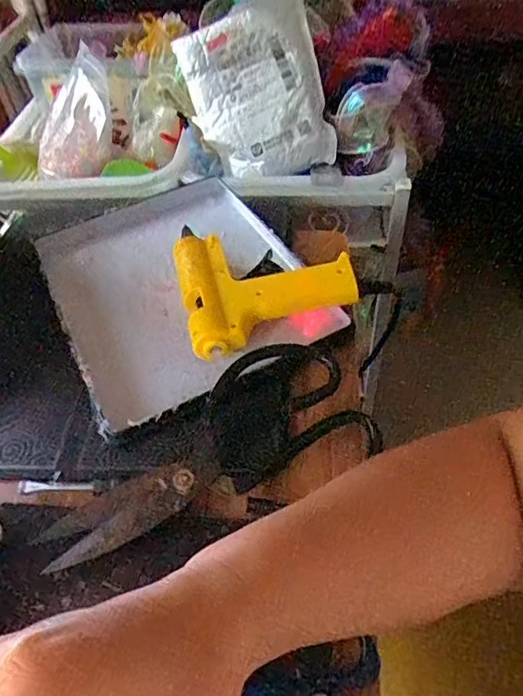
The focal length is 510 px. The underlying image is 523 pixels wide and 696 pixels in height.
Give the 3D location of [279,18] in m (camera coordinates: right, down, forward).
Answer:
(0.017, -0.319, 0.495)

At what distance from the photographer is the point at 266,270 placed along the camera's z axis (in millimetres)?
399

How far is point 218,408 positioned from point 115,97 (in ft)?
1.590

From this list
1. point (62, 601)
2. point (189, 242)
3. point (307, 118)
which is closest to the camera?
point (62, 601)

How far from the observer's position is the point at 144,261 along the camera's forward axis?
0.450 meters

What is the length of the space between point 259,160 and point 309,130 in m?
0.058

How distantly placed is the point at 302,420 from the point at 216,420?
0.179ft

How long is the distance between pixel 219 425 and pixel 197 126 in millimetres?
366

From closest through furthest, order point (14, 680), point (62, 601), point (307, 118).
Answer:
point (14, 680)
point (62, 601)
point (307, 118)

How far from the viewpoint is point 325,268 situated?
37.1 centimetres

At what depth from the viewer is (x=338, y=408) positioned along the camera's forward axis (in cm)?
32.5

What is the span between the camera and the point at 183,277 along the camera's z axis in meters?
0.389

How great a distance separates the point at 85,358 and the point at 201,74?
33.2cm

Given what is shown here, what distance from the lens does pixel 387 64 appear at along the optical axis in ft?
1.710

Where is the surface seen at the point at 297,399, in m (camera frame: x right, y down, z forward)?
(0.023, 0.034, 0.331)

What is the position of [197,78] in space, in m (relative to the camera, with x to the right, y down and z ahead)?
(-0.065, -0.274, 0.520)

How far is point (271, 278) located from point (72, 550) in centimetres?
21.6

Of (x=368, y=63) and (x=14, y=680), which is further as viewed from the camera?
(x=368, y=63)

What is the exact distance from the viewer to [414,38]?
0.627 metres

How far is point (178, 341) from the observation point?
38.3 centimetres

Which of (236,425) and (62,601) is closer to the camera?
(62,601)

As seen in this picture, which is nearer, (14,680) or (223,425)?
(14,680)

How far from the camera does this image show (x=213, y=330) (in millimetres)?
350
